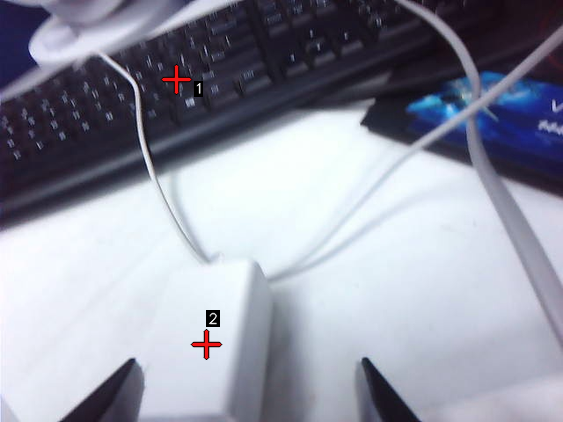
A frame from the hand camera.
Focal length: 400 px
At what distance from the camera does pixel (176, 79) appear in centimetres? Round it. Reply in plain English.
The depth is 29 centimetres.
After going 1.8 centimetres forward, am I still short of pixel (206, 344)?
yes
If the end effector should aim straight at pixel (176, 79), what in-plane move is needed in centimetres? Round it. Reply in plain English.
8 centimetres left and 1 centimetre up.
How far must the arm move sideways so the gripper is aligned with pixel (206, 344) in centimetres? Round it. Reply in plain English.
Just about 2 centimetres left.
